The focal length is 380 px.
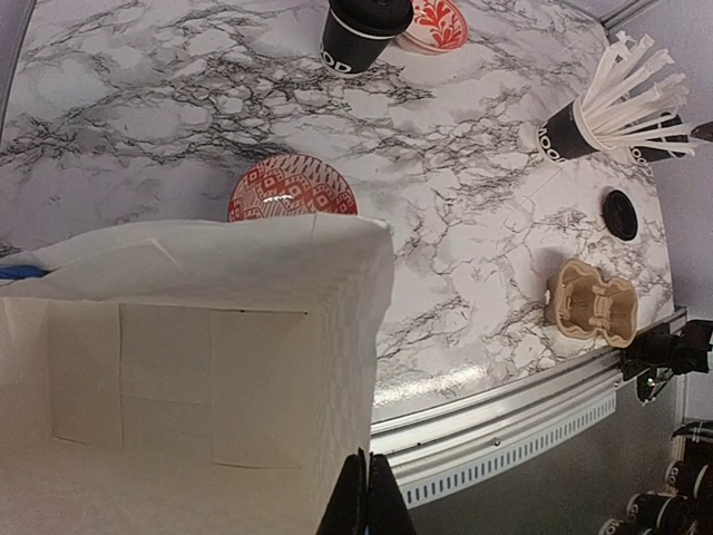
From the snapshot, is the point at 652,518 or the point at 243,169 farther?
the point at 652,518

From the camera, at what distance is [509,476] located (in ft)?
1.47

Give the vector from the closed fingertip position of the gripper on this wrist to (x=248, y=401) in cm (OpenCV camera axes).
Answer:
(-10.2, 5.8, 21.6)

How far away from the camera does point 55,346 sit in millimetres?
267

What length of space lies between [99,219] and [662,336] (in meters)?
0.86

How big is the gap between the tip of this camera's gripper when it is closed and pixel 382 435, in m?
0.33

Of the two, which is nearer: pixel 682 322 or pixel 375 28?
pixel 375 28

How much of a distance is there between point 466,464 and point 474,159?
39.2 centimetres

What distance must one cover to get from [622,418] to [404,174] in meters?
0.57

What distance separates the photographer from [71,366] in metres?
0.27

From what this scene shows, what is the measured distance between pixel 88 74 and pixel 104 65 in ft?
0.07

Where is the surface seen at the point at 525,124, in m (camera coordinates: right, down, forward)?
(0.244, -0.227, 0.501)

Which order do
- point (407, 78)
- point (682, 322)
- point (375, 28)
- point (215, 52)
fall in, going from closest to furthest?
point (375, 28), point (215, 52), point (407, 78), point (682, 322)

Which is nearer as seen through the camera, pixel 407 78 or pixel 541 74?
pixel 407 78

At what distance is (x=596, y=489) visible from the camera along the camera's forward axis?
51.0 centimetres

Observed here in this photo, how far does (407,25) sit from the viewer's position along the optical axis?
12.65 inches

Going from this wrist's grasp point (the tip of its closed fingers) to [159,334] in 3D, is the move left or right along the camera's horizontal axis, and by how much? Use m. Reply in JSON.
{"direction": "left", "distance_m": 0.181}

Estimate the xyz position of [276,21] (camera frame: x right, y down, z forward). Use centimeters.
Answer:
(-10.9, -31.8, 39.1)

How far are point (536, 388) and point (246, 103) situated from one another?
1.690 feet

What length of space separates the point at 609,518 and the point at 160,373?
0.81 m

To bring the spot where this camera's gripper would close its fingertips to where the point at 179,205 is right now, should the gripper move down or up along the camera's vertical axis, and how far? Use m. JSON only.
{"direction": "up", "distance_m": 0.123}

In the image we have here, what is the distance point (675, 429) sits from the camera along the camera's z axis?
0.61 metres

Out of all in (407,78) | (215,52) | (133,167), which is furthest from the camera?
(407,78)

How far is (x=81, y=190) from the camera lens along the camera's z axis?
0.31 metres

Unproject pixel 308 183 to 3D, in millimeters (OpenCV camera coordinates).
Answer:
(-55, -91, 362)

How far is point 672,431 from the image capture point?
60.9 centimetres

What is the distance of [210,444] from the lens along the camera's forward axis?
0.967ft
